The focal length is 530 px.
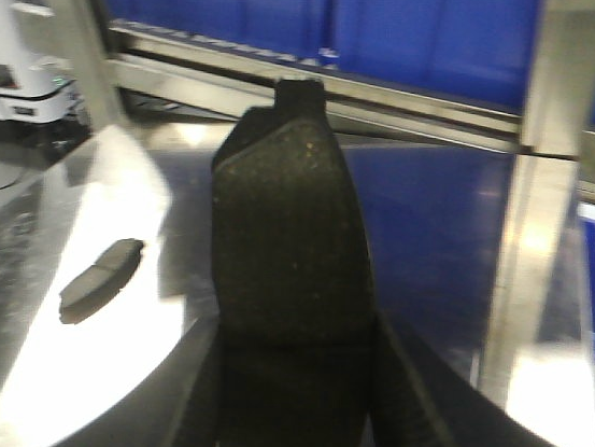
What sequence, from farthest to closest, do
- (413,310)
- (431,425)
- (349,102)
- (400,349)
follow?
(349,102), (413,310), (400,349), (431,425)

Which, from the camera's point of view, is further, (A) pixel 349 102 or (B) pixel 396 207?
(A) pixel 349 102

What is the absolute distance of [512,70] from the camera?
2.194 ft

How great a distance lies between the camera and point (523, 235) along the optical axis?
20.05 inches

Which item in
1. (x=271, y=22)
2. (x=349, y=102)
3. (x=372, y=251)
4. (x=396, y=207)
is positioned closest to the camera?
(x=372, y=251)

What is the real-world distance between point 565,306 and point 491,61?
36.1 centimetres

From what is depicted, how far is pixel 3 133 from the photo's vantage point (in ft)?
7.936

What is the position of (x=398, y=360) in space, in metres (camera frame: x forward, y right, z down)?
(0.093, 0.018, 0.024)

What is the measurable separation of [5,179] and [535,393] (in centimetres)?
239.0

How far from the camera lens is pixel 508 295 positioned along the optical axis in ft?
1.472

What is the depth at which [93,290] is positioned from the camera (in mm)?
479

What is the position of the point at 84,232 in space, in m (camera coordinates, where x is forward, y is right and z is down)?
(0.560, -0.223, 0.009)

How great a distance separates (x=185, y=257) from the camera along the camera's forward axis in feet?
1.692

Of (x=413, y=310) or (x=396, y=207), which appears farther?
(x=396, y=207)

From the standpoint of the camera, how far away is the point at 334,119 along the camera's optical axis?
0.697m

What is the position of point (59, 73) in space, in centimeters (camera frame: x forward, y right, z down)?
(87.9, -39.1, -24.7)

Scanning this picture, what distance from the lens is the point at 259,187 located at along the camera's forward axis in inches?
3.97

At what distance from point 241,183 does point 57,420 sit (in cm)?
35.9

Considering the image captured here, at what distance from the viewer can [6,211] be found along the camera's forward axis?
1.967ft

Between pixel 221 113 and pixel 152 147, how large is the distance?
11.5 cm

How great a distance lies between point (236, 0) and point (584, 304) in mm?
617

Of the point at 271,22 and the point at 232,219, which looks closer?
the point at 232,219

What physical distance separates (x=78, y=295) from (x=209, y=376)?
41.9 cm
